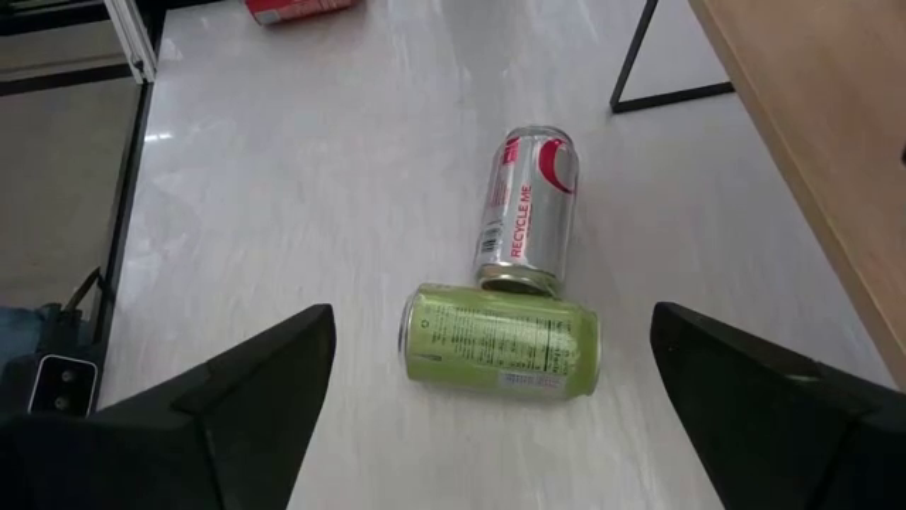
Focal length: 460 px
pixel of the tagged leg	No tagged leg visible
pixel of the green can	x=504, y=340
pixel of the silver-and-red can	x=527, y=210
